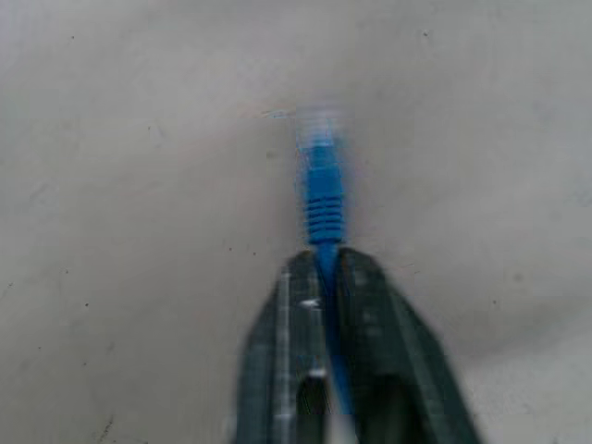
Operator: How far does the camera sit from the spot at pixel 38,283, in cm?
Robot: Approx. 11.0 cm.
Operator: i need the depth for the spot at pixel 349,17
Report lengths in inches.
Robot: Approx. 4.7 in.
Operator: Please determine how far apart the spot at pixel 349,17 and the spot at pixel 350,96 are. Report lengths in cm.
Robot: Approx. 2.9 cm.
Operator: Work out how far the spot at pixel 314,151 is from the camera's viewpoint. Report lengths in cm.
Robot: Approx. 9.9 cm.
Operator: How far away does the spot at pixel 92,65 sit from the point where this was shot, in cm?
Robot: Approx. 12.6 cm.
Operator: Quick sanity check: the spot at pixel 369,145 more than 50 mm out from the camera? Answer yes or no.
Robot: Yes.
